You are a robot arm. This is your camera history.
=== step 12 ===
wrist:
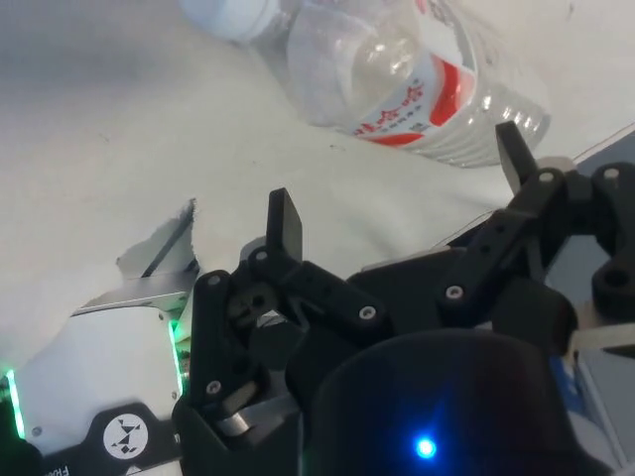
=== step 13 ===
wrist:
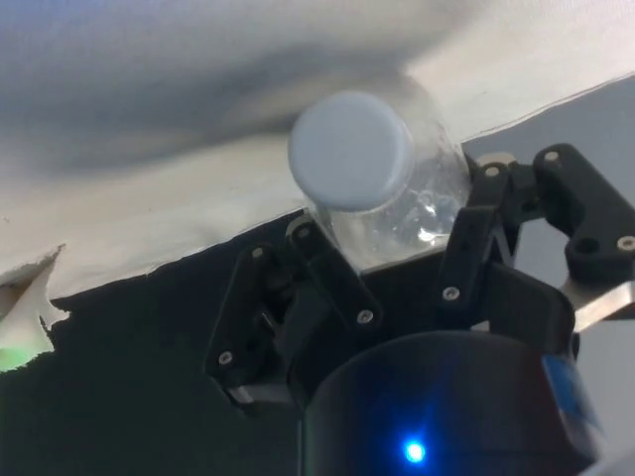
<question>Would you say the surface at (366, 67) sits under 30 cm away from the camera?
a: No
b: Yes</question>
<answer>b</answer>
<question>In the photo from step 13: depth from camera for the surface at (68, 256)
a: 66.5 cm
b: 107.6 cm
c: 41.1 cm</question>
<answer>c</answer>
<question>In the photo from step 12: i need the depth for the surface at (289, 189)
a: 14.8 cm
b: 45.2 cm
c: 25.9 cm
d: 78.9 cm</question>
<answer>b</answer>
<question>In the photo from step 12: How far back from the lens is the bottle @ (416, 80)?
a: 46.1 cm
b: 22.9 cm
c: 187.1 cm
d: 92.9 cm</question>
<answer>b</answer>
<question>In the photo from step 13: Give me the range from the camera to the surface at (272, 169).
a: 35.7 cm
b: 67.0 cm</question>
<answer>a</answer>
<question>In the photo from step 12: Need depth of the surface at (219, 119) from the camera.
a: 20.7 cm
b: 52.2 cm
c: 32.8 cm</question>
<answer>c</answer>
